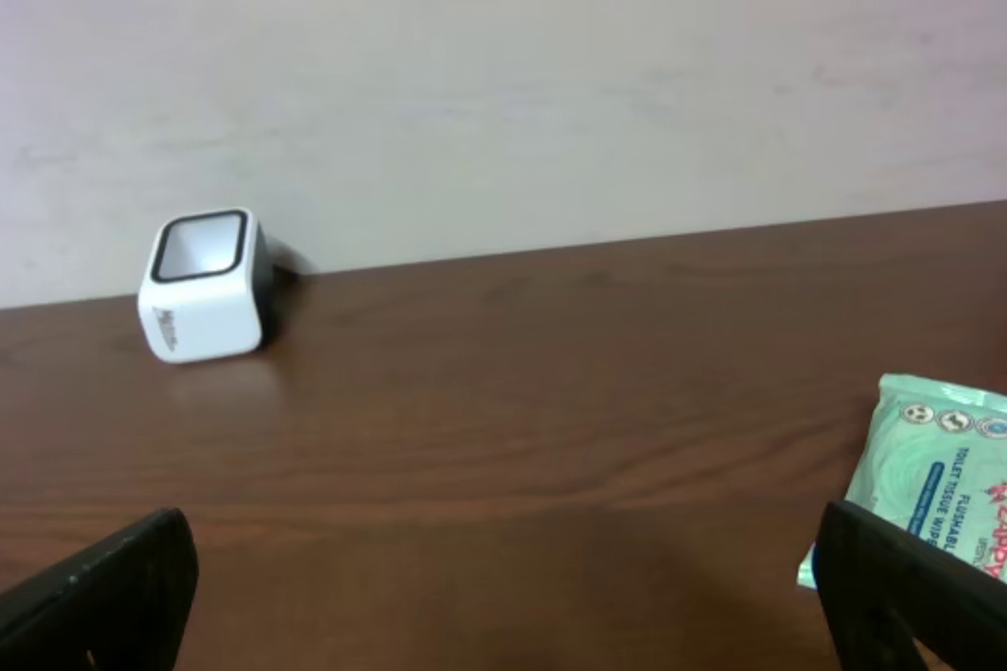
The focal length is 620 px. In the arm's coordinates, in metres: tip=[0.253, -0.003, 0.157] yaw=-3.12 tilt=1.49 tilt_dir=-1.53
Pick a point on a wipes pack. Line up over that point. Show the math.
Wipes pack: pixel (971, 452)
Going straight down, the gripper lands: below the picture
Offset right in the picture ≈ 0.186 m
Offset up in the picture ≈ 0.138 m
Picture right, in the arm's axes = (cos(yaw), sin(yaw)) = (cos(-3.12), sin(-3.12)) = (-1.000, -0.022)
Picture up, in the arm's axes = (-sin(yaw), cos(yaw)) = (0.022, -1.000)
Move = offset right × picture right + offset up × picture up = 0.186 × (-1.000, -0.022) + 0.138 × (0.022, -1.000) = (-0.183, -0.142) m
New position = tip + move = (0.253, -0.003) + (-0.183, -0.142) = (0.070, -0.145) m
Length of the move = √((-0.183)² + (-0.142)²) = 0.232 m
Lined up already (within 0.02 m)? 0.232 ≥ 0.02, so no
